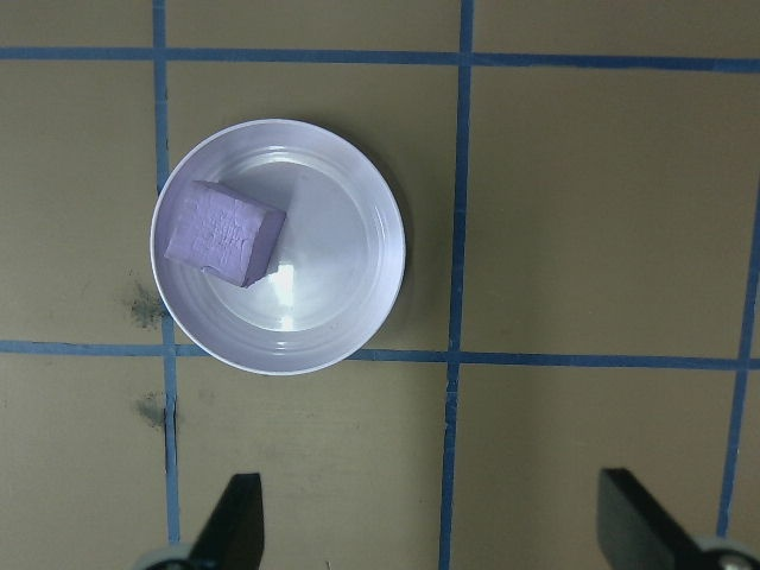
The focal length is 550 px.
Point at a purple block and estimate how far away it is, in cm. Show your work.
Pixel: (226, 234)
Edges: (179, 215), (271, 251)
Apparent size = sqrt((271 - 179)**2 + (251 - 215)**2) = 99 px
Actual size ~ 7.3 cm
Distance from the camera = focal length * actual size / apparent size = 550 * 7.3 / 99 = 40.6 cm
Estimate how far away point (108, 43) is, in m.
0.43
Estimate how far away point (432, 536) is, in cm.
48.5
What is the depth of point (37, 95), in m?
0.44
